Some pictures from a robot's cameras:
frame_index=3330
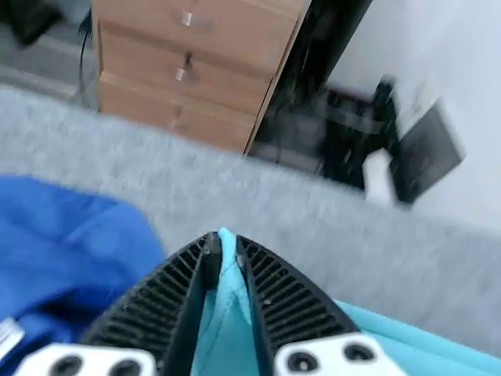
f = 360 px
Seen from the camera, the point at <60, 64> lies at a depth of 121.7 cm.
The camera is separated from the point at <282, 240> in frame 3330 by 26.8 cm.
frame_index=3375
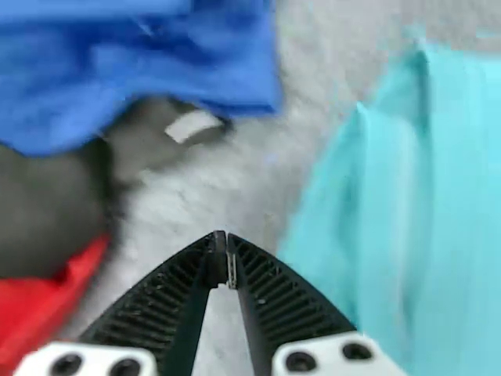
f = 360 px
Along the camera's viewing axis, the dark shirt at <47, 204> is 13.5 cm out.
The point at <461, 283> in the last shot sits 13.8 cm from the camera.
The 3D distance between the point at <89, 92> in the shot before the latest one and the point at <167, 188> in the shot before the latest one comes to 102.3 cm.
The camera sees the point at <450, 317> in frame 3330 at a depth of 25.2 cm.
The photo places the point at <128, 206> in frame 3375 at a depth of 14.3 cm.
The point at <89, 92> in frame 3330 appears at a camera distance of 115.6 cm.
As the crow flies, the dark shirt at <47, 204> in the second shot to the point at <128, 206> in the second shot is 2.9 cm.
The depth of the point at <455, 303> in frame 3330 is 26.0 cm.
